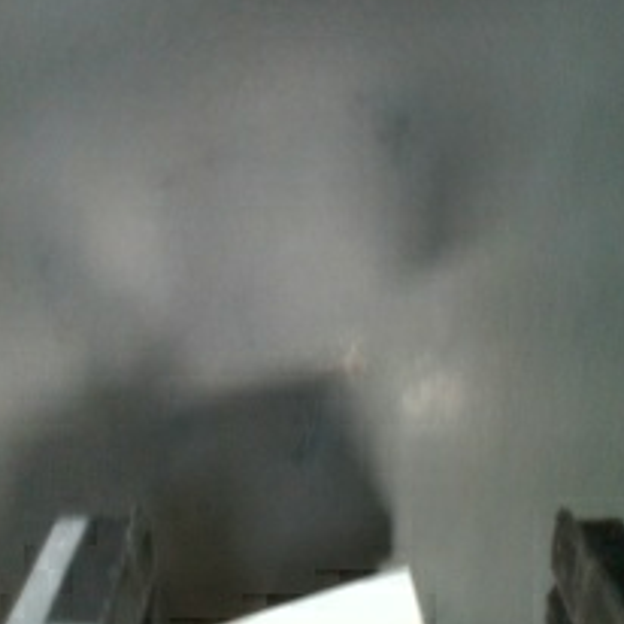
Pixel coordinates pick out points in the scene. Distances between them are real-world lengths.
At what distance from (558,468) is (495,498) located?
0.061 ft

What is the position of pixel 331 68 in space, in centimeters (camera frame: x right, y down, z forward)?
(0.4, -2.7, 9.2)

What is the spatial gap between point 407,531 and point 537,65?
7.0 cm

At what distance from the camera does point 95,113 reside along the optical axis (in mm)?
86

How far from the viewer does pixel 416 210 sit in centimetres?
10.3

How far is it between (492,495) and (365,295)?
0.052m

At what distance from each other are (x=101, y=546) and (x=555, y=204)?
0.101 m

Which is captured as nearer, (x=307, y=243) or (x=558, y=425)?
(x=307, y=243)

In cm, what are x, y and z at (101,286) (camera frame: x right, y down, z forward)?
(-4.1, -0.3, 9.4)

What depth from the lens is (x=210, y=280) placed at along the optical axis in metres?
0.098

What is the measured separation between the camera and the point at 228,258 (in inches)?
3.84

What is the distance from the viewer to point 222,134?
91mm

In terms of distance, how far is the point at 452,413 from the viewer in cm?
11.8

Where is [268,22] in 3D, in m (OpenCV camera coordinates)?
(-0.008, -0.030, 0.088)

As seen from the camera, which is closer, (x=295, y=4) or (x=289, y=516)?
(x=295, y=4)

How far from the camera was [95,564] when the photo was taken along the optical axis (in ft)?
0.228

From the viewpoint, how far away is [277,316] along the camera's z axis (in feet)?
0.337

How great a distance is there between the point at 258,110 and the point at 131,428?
0.153 feet

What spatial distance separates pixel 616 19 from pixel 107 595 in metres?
0.114

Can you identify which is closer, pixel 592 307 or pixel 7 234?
pixel 7 234

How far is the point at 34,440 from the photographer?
0.325ft
